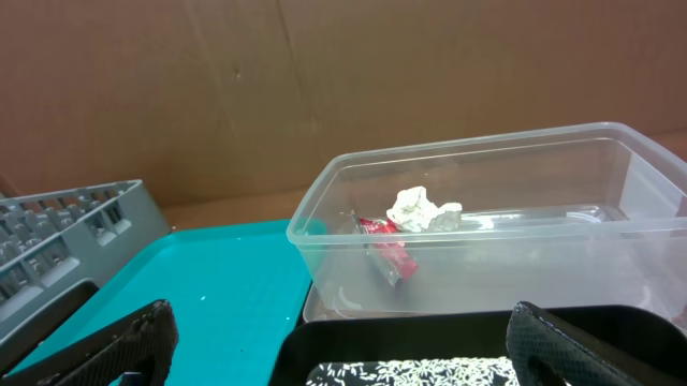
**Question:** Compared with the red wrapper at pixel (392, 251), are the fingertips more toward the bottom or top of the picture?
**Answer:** The fingertips are nearer the bottom of the picture than the red wrapper at pixel (392, 251).

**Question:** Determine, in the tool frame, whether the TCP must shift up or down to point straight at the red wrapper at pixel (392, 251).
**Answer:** It's down in the gripper's frame.

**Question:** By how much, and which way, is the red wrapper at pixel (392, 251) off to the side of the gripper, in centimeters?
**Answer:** 4.1 cm to the right or so.

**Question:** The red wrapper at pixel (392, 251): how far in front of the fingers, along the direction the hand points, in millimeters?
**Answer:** Looks like 163 mm.

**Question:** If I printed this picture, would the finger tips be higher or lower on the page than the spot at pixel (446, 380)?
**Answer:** The finger tips are higher in the picture.

